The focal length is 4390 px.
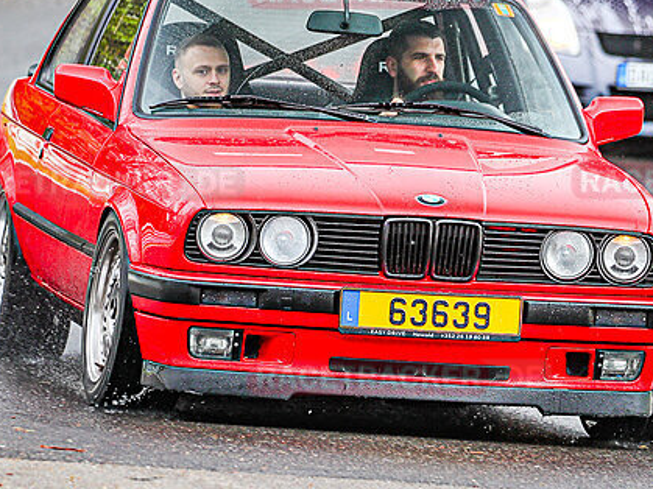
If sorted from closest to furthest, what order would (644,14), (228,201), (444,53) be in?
(228,201) < (444,53) < (644,14)

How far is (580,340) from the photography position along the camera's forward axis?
14.1 meters

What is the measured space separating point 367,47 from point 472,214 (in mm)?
2556

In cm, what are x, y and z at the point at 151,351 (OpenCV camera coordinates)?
(-55, 34, 1392)

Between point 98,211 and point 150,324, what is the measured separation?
4.05 ft

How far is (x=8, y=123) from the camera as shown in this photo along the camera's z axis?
59.5ft

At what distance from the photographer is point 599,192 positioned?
14.5 metres

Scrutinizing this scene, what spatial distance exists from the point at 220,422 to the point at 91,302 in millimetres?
752

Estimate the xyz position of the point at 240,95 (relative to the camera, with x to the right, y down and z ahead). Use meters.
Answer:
(-0.31, -0.54, 15.78)

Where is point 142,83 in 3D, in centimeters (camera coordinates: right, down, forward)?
(-66, -58, 1575)

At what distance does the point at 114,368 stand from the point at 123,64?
7.29 ft

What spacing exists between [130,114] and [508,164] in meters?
1.51

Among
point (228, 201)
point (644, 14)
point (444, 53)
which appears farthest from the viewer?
point (644, 14)

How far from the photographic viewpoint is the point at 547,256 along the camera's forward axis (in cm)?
1401

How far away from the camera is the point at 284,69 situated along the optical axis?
16.1 metres

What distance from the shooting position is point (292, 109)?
1565 cm

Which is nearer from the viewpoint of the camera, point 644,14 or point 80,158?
point 80,158

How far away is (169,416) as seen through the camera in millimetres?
14546

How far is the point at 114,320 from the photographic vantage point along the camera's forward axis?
14.4m

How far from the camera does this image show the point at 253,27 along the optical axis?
16.2 meters

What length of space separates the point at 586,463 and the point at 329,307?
3.83 feet

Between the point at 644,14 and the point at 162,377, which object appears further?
the point at 644,14

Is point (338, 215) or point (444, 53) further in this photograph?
point (444, 53)
